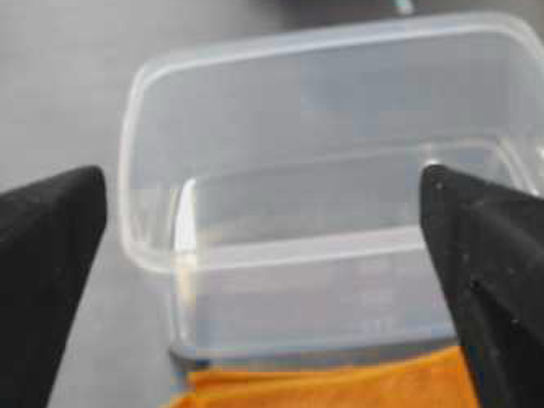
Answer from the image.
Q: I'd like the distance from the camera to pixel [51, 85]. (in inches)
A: 21.9 in
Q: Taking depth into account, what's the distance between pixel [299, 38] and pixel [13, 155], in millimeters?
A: 156 mm
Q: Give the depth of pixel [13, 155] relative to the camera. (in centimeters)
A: 51.7 cm
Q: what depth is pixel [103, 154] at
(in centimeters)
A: 51.3 cm
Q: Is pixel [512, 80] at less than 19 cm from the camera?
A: no
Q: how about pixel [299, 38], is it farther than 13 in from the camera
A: yes
